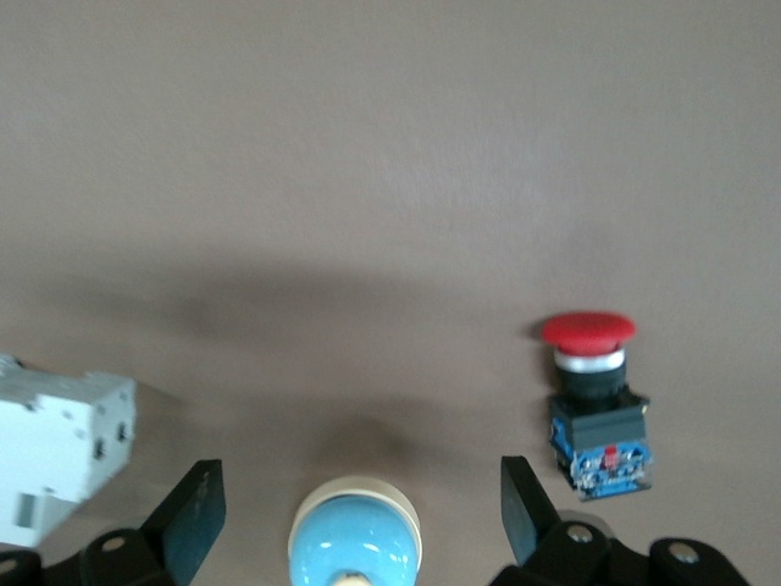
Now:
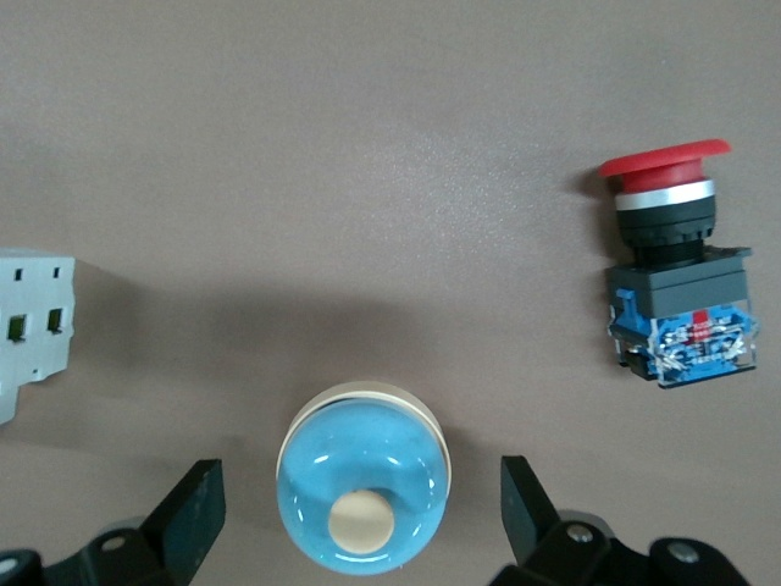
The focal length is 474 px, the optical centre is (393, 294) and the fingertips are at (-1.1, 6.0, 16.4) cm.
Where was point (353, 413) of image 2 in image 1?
[349, 510]
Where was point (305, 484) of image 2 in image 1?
[312, 564]
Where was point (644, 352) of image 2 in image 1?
[569, 472]
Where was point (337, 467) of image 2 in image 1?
[336, 553]
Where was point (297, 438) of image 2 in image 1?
[306, 526]
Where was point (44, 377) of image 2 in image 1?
[112, 473]
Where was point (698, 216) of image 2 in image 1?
[610, 378]
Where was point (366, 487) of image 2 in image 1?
[357, 571]
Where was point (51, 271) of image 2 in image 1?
[119, 395]
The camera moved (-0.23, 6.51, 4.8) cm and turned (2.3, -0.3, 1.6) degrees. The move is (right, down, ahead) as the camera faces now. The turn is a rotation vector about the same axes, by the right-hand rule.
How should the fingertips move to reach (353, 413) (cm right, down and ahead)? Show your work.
In image 1: (349, 510)
Lens distortion: small
Corrected for the turn = (349, 510) rotated by (-2.3, 0.3, -1.6) degrees = (357, 534)
Disparity in y = 534 - 413 = 121 px
Pixels from centre = 534 - 294 = 240 px
Depth = (focal length · move down - pixels from centre · move ahead) / disparity = (474 · 6.51 - 240 · 4.8) / 121 = (3085.74 - 1152) / 121 = 1933.74 / 121 = 16.0 cm
Right of the camera = (x - centre x) · depth / focal length = (353 - 393) · 16.0 / 474 = -1.4 cm
Down from the camera = (y - centre y) · depth / focal length = (413 - 294) · 16.0 / 474 = 4.0 cm
From the fingertips = (right, down, depth) - fingertips = (-1.4, 4.0, 16.0) - (-1.1, 6.0, 16.4) = (-0.3, -2.0, -0.4) cm
Would the fingertips close on that exact spot? no
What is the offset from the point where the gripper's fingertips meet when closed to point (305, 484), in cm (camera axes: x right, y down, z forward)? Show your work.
In image 1: (312, 564)
Lens distortion: small
Corrected for the turn = (312, 564) rotated by (-2.3, 0.3, -1.6) degrees = (321, 592)
Disparity in y = 592 - 484 = 108 px
Pixels from centre = 592 - 294 = 298 px
Depth = (focal length · move down - pixels from centre · move ahead) / disparity = (474 · 6.51 - 298 · 4.8) / 108 = (3085.74 - 1430.4) / 108 = 1655.34 / 108 = 15.3 cm
Right of the camera = (x - centre x) · depth / focal length = (305 - 393) · 15.3 / 474 = -2.8 cm
Down from the camera = (y - centre y) · depth / focal length = (484 - 294) · 15.3 / 474 = 6.1 cm
From the fingertips = (right, down, depth) - fingertips = (-2.8, 6.1, 15.3) - (-1.1, 6.0, 16.4) = (-1.7, 0.1, -1.1) cm
Would the fingertips close on that exact spot? yes
